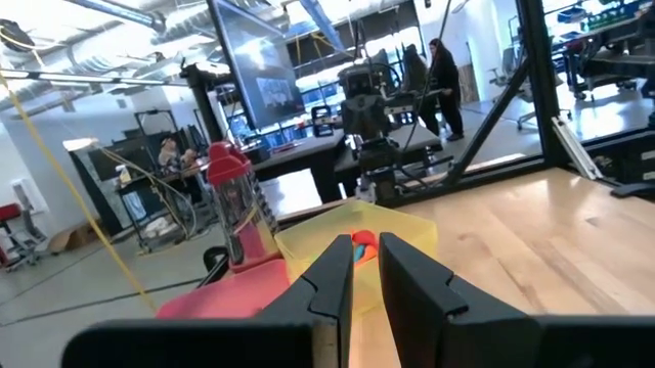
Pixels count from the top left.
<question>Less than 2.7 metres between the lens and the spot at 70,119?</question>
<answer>nope</answer>
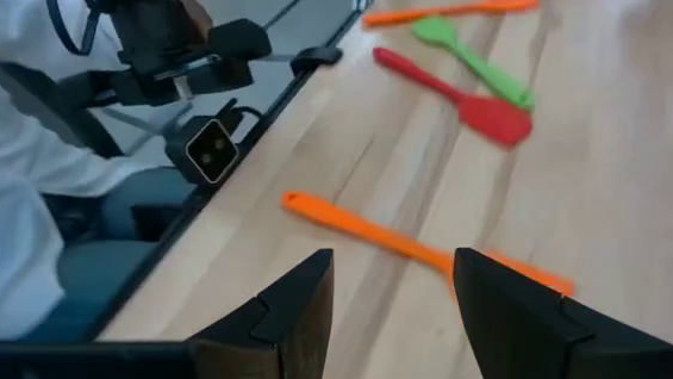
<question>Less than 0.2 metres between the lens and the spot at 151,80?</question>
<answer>nope</answer>
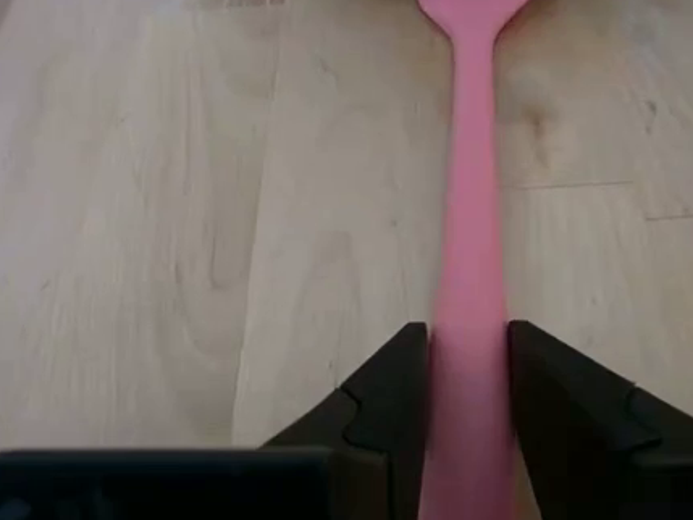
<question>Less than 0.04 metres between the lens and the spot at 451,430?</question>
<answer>nope</answer>
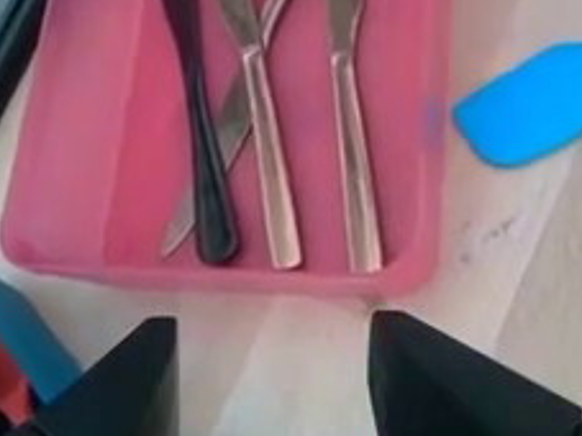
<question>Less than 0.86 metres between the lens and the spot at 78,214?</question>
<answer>yep</answer>
